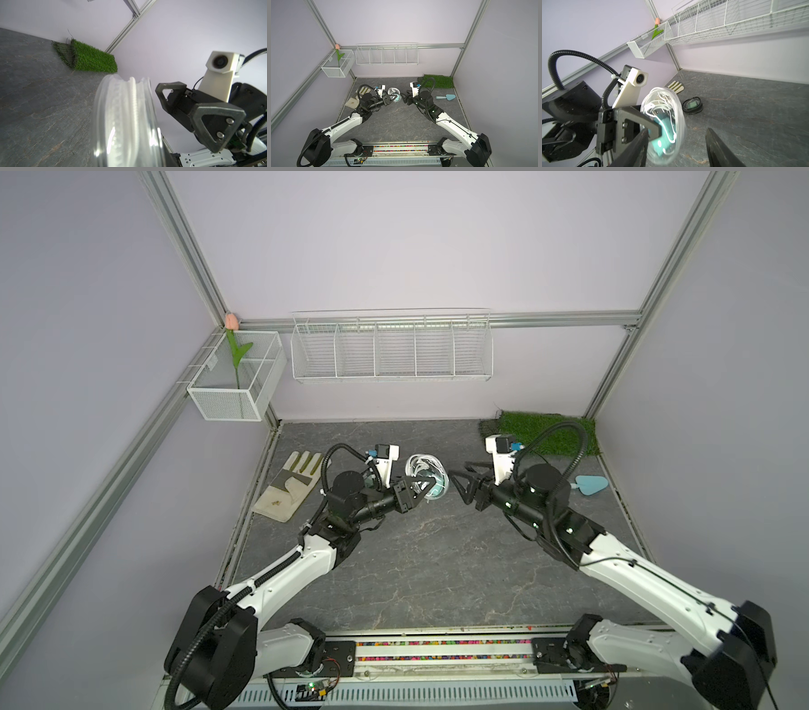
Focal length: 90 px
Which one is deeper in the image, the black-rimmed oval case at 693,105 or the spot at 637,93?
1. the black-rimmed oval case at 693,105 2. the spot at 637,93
1
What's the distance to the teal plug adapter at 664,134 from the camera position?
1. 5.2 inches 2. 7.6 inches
1
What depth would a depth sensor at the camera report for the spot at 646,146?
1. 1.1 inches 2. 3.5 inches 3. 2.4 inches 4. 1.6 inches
2
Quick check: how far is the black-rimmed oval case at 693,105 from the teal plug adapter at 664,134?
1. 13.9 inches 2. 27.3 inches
1
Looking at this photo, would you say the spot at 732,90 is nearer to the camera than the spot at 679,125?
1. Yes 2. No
2
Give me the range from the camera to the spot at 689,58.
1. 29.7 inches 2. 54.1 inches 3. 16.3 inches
1
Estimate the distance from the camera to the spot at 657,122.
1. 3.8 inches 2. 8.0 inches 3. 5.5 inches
3
